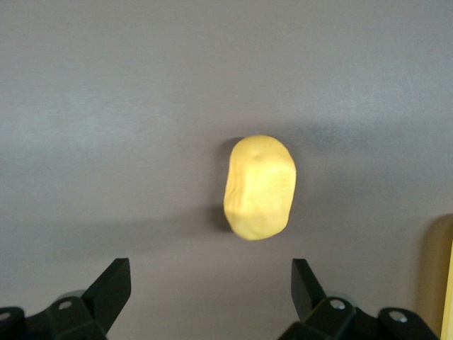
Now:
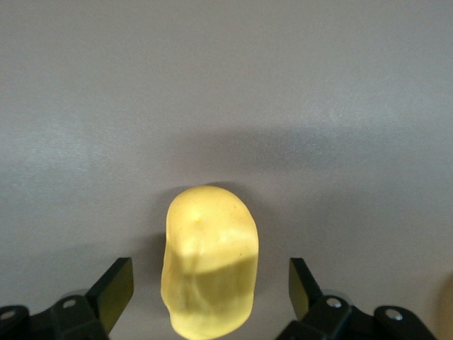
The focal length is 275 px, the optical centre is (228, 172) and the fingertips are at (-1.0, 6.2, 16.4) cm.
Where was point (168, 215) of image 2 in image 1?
[233, 154]
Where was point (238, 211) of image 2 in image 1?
[283, 151]
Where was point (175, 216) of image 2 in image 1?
[240, 153]
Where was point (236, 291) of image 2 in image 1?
[280, 204]
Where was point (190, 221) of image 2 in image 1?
[251, 155]
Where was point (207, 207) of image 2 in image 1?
[263, 147]
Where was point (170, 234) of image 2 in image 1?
[235, 165]
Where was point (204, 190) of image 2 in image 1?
[261, 137]
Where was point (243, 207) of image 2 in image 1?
[287, 151]
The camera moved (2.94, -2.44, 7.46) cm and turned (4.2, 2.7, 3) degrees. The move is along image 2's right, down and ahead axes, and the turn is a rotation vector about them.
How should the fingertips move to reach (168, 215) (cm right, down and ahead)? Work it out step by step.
Match in image 1: (233, 154)
Lens distortion: small
With the camera's turn undone = (233, 154) rotated by (-4.2, -2.7, -3) degrees = (220, 174)
Shift in x = 220 - 168 = 52 px
Pixels from centre = 220 - 228 = -8 px
Depth = (focal length · move right - pixels from centre · move ahead) / shift = (275 · 2.94 - (-8) · 7.46) / 52 = (808.5 - (-59.68)) / 52 = 868.18 / 52 = 16.7 cm
Right of the camera = (x - centre x) · depth / focal length = (168 - 228) · 16.7 / 275 = -3.6 cm
Down from the camera = (y - centre y) · depth / focal length = (215 - 172) · 16.7 / 275 = 2.6 cm
From the fingertips = (right, down, depth) - fingertips = (-3.6, 2.6, 16.7) - (-1.0, 6.2, 16.4) = (-2.6, -3.6, 0.3) cm
Between the fingers? no
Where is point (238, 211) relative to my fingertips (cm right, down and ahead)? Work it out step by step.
Match in image 1: (283, 151)
Lens distortion: small
With the camera's turn undone = (283, 151) rotated by (-4.2, -2.7, -3) degrees = (269, 169)
Shift in y = 169 - 211 = -42 px
Pixels from centre = 169 - 172 = -3 px
Depth = (focal length · move down - pixels from centre · move ahead) / shift = (275 · (-2.44) - (-3) · 7.46) / (-42) = (-671 - (-22.38)) / (-42) = -648.62 / (-42) = 15.4 cm
Right of the camera = (x - centre x) · depth / focal length = (238 - 228) · 15.4 / 275 = 0.6 cm
Down from the camera = (y - centre y) · depth / focal length = (211 - 172) · 15.4 / 275 = 2.2 cm
From the fingertips = (right, down, depth) - fingertips = (0.6, 2.2, 15.4) - (-1.0, 6.2, 16.4) = (1.6, -4.0, -1.0) cm
Between the fingers? no
